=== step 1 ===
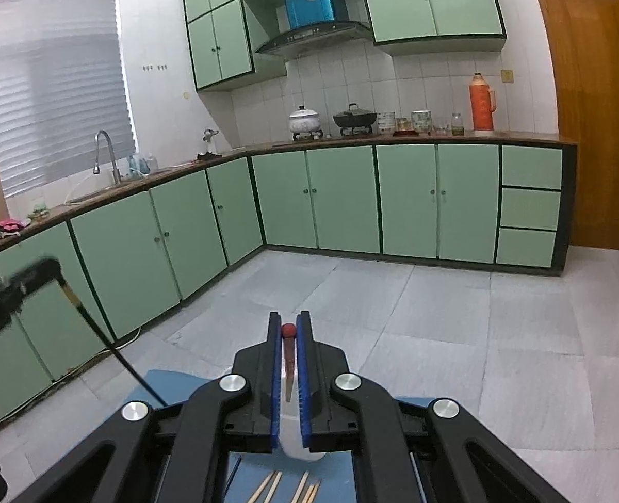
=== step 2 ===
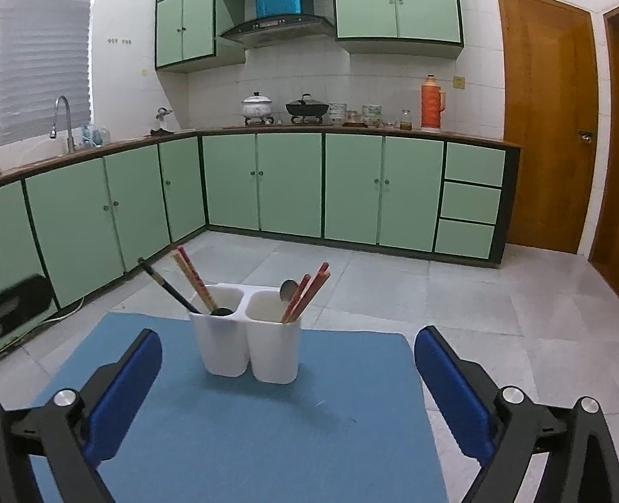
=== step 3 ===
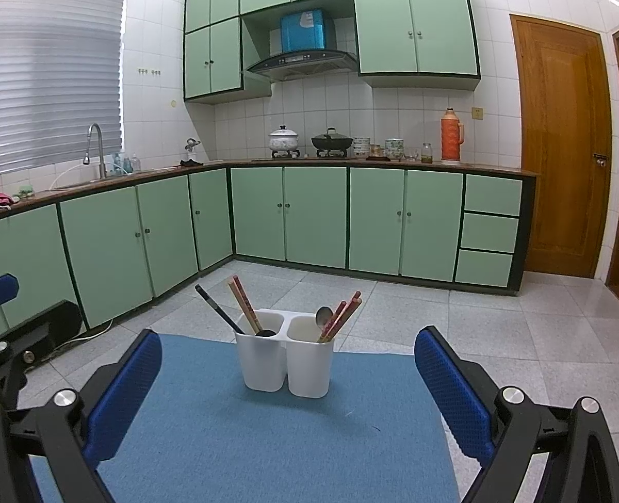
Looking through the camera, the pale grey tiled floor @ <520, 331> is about 1.41 m away.
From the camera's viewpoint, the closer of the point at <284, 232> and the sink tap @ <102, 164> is the sink tap @ <102, 164>.
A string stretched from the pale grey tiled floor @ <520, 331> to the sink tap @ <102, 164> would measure 2.69 m.
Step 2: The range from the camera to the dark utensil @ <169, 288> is 0.36 m.
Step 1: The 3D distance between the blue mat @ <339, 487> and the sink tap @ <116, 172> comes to 2.01 m.
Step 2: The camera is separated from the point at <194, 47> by 1.94 m.
